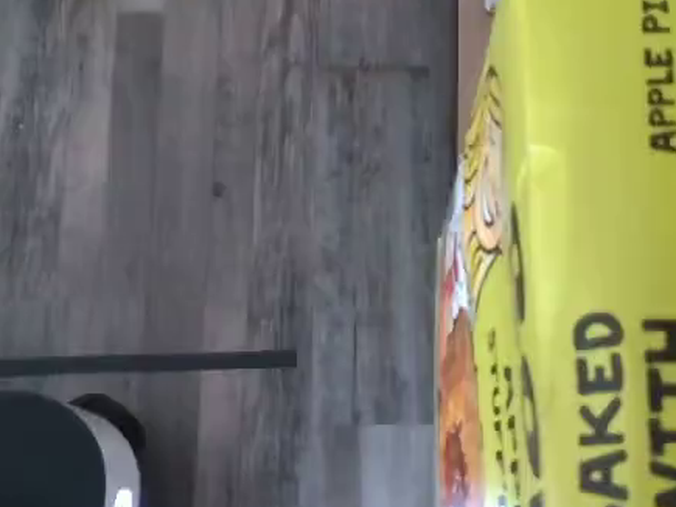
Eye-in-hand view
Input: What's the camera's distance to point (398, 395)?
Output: The depth is 39.3 in.
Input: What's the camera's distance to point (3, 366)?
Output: The depth is 40.6 in.
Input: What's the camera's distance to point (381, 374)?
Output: The depth is 39.6 in.
